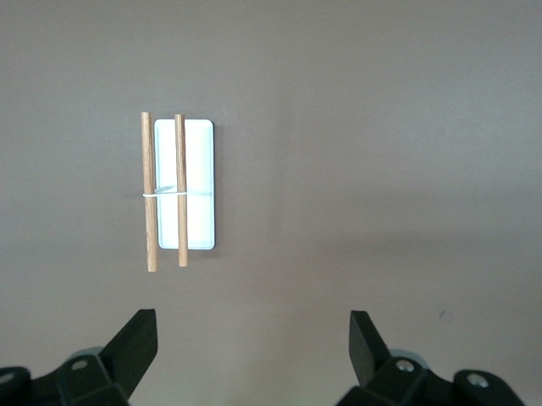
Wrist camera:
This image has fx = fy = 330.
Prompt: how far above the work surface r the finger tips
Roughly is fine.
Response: 454 millimetres

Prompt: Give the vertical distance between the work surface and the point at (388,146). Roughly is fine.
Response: 0 millimetres

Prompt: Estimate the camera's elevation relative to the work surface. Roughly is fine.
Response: 608 millimetres

